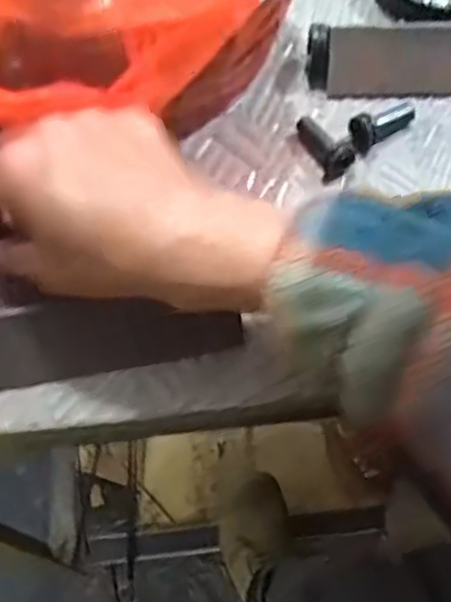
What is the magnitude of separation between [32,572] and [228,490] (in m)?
0.33

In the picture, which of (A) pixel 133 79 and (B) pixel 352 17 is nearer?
(A) pixel 133 79

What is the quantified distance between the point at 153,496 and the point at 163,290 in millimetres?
778

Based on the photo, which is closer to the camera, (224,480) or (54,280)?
(54,280)

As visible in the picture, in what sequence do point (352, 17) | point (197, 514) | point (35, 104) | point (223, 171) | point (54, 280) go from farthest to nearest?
point (197, 514), point (352, 17), point (223, 171), point (35, 104), point (54, 280)

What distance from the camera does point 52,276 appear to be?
29.0 cm

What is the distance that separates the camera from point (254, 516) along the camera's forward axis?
0.88m

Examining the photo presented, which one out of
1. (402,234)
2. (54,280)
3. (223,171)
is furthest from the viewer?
(223,171)

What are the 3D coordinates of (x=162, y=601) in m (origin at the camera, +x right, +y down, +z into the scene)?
(-0.098, 0.457, 0.996)

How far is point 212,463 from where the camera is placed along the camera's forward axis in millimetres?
983

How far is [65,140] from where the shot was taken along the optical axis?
27.2cm

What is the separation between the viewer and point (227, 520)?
0.88 m

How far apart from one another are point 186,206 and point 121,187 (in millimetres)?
26

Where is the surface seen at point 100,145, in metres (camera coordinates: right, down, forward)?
(-0.048, -0.059, 0.276)

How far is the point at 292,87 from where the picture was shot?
0.40 m

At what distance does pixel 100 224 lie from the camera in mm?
260

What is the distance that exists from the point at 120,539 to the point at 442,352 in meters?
0.85

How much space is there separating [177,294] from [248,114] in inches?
6.55

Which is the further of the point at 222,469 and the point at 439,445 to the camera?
the point at 222,469

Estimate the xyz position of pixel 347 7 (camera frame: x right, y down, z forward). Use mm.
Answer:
(75, -177, 435)

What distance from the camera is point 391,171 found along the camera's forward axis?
1.218ft

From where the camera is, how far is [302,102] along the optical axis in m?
0.40

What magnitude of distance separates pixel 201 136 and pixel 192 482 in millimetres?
680
